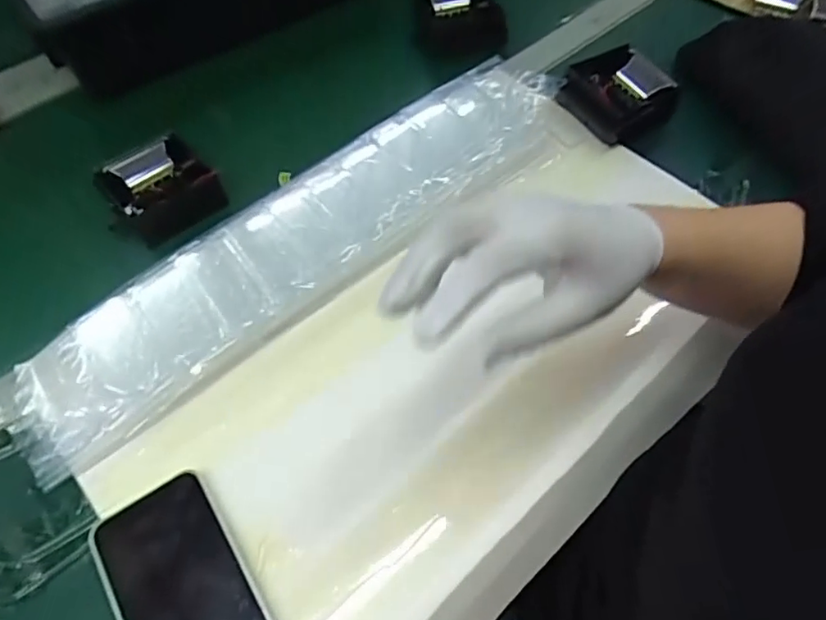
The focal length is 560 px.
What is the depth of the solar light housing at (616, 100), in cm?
57.5
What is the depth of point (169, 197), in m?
0.51
